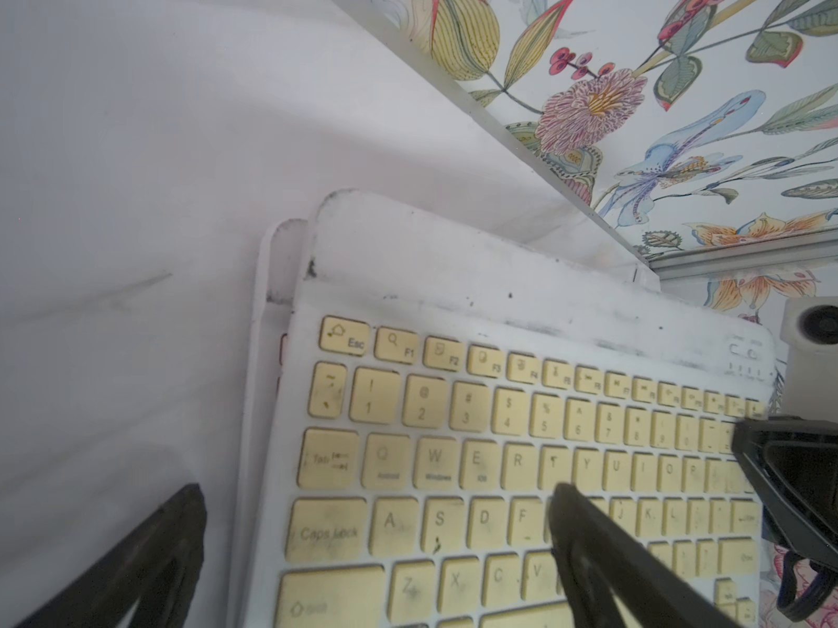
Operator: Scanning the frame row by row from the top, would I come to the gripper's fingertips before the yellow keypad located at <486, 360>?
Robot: no
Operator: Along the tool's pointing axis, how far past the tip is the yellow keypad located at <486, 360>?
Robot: 3.3 centimetres
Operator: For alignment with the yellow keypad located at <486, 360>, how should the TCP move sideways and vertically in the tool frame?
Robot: right: 3.5 centimetres / up: 2.1 centimetres
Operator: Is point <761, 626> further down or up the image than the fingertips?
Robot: down
